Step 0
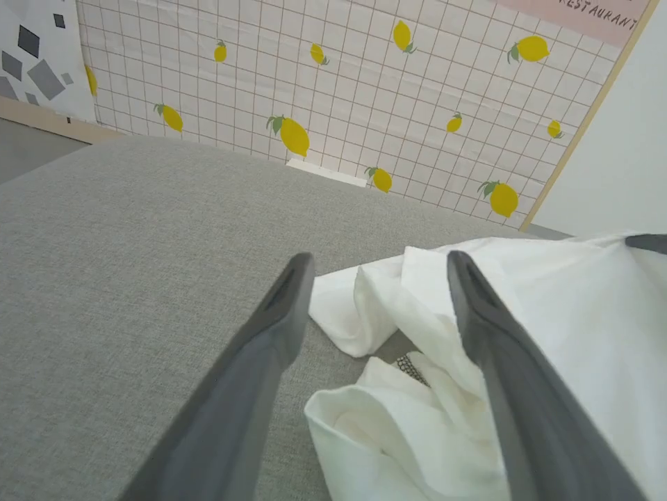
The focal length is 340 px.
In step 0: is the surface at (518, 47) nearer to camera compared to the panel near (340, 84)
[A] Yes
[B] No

A

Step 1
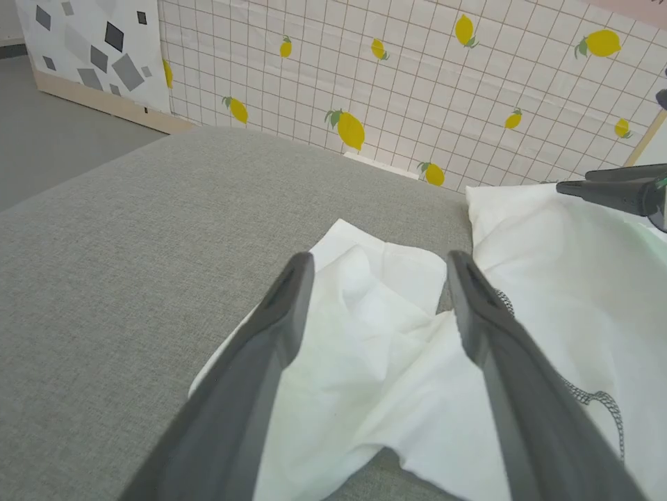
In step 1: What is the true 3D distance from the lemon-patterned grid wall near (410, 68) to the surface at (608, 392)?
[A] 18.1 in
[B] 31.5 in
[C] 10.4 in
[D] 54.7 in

B

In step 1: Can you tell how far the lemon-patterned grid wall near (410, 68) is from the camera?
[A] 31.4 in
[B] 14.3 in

A

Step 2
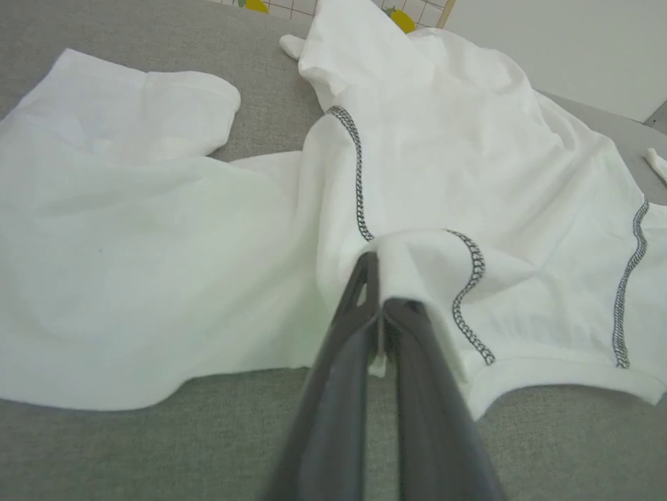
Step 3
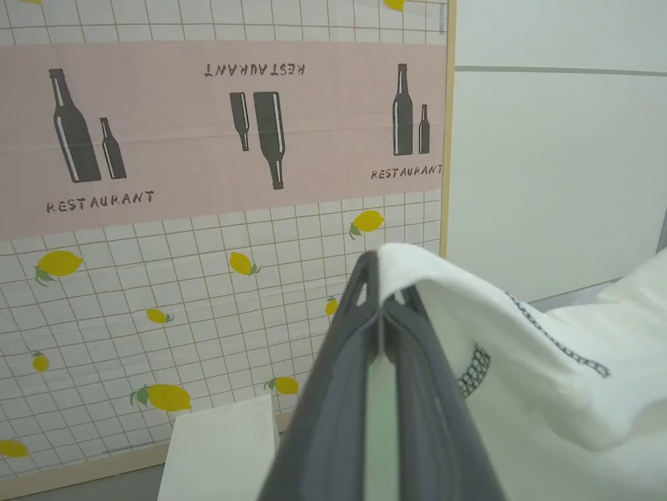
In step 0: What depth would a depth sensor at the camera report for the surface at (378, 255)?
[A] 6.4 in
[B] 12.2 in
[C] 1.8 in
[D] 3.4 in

B

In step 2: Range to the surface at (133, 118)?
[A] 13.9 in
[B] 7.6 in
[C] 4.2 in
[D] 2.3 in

B

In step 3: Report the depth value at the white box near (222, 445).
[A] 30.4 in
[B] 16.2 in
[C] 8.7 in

A

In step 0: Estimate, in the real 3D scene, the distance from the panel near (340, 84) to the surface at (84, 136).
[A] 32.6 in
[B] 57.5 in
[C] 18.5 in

A

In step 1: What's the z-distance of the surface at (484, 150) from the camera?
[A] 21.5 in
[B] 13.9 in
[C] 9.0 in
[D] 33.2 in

D

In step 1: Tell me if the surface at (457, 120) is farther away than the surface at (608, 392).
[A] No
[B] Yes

B

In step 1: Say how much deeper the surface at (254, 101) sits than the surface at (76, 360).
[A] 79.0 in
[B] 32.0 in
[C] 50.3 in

B

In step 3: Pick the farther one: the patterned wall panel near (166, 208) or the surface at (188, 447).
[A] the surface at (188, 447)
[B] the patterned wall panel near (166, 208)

A

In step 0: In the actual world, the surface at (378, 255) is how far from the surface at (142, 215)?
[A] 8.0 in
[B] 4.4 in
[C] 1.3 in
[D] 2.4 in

A

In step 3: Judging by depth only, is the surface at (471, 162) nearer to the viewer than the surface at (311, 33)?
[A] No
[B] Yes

A

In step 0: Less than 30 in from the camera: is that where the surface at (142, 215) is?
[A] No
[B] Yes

B

